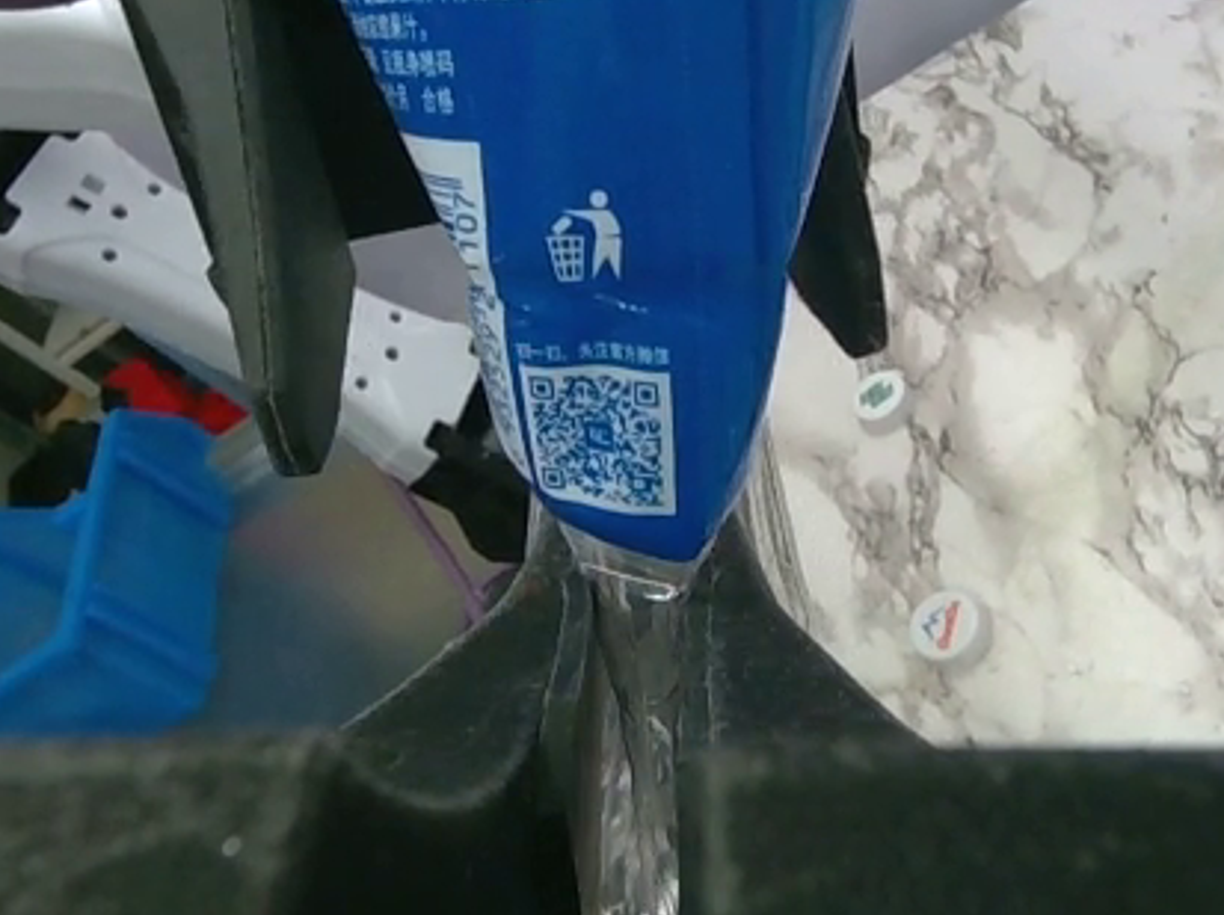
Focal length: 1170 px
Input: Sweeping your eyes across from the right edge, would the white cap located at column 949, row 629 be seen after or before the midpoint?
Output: Before.
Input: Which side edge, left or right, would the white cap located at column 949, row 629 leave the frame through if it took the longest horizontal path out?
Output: Left.
